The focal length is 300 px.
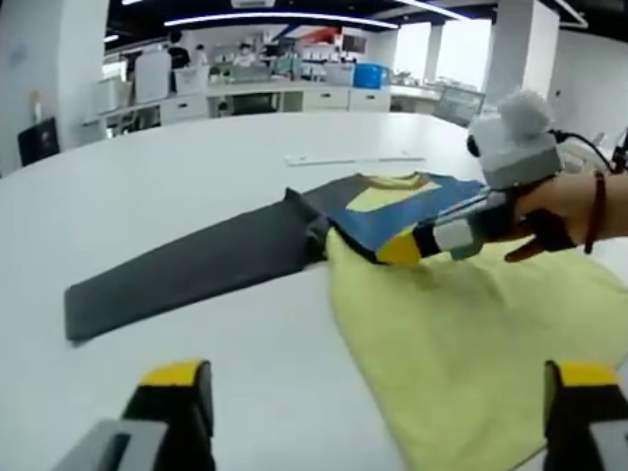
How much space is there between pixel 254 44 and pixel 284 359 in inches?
278.81

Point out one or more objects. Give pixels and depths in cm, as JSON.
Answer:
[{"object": "template", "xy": [187, 269], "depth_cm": 27.9}, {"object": "soft knit garment", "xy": [482, 346], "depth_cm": 19.2}, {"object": "smooth white table", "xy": [124, 213], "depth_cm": 39.0}]

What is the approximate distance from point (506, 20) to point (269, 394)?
17.253 ft

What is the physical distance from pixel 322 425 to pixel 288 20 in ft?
24.459

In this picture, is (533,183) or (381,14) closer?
(533,183)

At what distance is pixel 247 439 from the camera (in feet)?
0.473

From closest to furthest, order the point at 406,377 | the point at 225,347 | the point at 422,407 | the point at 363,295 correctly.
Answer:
the point at 422,407
the point at 406,377
the point at 225,347
the point at 363,295

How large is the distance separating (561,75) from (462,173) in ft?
17.327

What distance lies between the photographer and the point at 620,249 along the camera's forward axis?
0.295 metres

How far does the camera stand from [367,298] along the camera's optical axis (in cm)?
24.4

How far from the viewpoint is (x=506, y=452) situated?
0.382ft

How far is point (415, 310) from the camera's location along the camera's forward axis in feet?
0.756

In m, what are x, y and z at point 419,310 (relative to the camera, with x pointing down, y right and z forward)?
(0.063, 0.086, 0.231)

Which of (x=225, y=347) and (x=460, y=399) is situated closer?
(x=460, y=399)

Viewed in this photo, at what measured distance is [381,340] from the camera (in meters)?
0.206

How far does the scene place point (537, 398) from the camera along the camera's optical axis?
0.467 feet

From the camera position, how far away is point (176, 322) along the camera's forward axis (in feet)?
0.730

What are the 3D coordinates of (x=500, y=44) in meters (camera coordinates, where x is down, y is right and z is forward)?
(-3.063, 2.707, 3.221)
